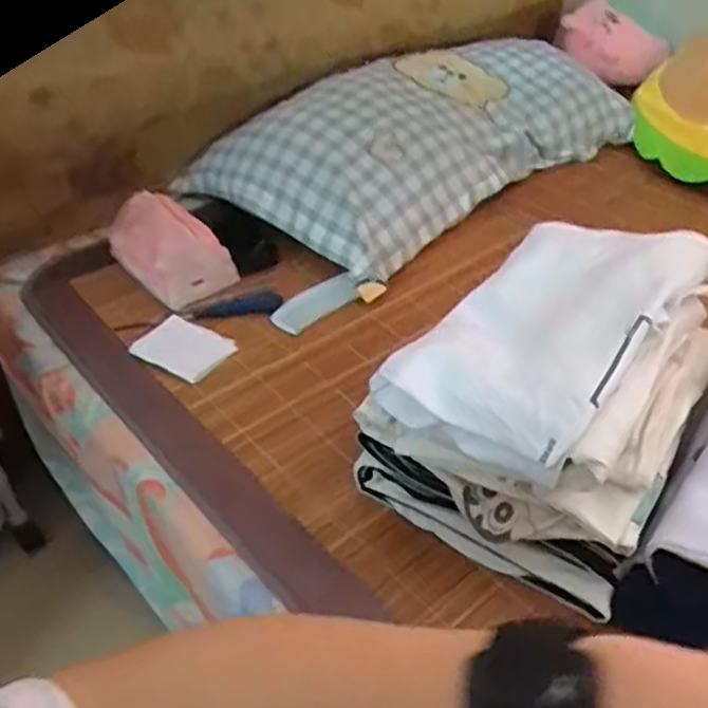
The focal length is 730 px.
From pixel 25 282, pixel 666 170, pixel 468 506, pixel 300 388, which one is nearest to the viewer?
pixel 468 506

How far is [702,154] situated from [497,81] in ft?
1.050

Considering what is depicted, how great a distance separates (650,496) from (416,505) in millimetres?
180

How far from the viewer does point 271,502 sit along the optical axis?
0.627 meters

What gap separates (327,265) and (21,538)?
1.702 feet

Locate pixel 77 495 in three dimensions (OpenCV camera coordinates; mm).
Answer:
(-295, 151, 783)

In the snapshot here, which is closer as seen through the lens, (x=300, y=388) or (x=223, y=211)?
(x=300, y=388)

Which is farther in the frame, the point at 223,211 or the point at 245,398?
the point at 223,211

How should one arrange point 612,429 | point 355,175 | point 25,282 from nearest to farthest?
point 612,429 < point 25,282 < point 355,175

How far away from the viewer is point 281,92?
3.586ft

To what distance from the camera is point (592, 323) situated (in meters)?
0.530

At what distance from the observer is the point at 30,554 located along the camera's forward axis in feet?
3.052

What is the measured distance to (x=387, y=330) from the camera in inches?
32.52

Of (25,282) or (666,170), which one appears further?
(666,170)

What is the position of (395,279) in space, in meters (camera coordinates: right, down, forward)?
(0.049, -0.088, 0.866)

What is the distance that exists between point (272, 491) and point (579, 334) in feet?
0.952

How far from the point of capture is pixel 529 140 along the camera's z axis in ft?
3.490

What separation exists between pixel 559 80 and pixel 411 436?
0.810m

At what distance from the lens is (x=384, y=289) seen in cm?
85.7

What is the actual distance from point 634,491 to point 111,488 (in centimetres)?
48.5

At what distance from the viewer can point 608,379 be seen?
0.493m

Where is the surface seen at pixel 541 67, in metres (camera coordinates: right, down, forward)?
(0.302, -0.462, 1.179)

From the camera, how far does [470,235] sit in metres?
0.927
